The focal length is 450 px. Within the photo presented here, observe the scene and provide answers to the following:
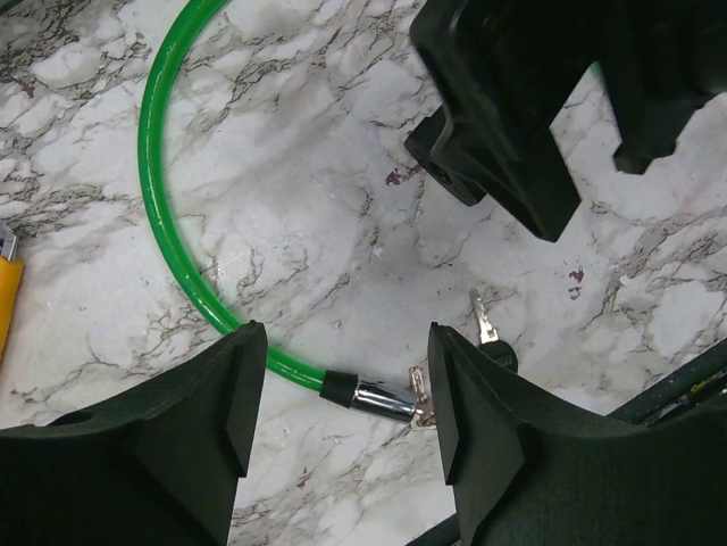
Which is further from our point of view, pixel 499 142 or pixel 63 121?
pixel 63 121

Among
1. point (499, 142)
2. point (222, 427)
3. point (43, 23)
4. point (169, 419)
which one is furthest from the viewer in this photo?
point (43, 23)

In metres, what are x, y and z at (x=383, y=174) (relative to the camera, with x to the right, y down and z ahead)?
(0.010, -0.065, 0.279)

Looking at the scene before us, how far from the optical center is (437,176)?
0.887ft

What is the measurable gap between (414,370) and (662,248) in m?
0.185

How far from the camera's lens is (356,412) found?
286 mm

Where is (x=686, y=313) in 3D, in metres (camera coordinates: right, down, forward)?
(0.216, 0.024, 0.299)

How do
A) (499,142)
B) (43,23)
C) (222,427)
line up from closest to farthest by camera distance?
1. (222,427)
2. (499,142)
3. (43,23)

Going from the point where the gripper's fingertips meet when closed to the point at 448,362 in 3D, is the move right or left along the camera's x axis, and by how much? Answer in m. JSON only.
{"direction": "right", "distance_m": 0.028}

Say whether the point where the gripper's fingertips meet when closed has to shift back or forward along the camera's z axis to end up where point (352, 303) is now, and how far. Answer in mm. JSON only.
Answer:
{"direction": "forward", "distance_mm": 133}

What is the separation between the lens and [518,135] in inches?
5.21

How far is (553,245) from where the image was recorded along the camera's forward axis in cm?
28.9

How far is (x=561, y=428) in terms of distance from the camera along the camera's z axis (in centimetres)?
6.5

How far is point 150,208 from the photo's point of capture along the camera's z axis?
0.853ft

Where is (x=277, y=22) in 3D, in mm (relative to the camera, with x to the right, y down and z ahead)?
(-54, -156, 269)

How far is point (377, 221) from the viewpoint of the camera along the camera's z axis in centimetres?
28.0

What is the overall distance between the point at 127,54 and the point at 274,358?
203 millimetres

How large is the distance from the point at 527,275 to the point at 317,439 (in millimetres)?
172

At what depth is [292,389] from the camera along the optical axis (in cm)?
28.3

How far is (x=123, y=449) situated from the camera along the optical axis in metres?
0.062

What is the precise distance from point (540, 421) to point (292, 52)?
0.875 feet

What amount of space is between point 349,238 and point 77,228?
16.5 cm

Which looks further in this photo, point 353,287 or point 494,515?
point 353,287

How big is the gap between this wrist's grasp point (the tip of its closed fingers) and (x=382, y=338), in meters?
0.138

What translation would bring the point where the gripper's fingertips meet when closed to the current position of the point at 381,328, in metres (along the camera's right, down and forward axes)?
(0.016, 0.013, 0.135)

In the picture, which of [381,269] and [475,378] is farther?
[381,269]

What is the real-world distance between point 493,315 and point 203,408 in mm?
229
